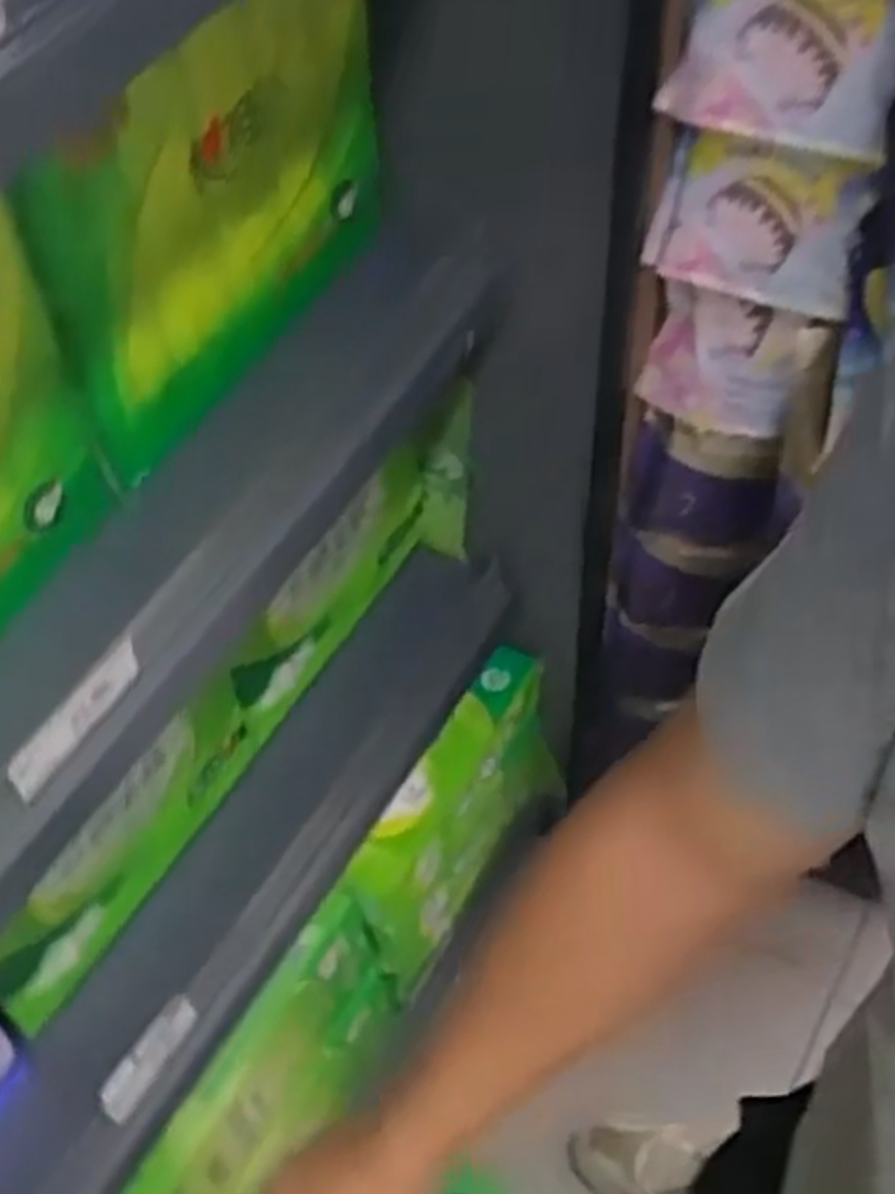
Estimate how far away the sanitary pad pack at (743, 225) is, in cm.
87.1
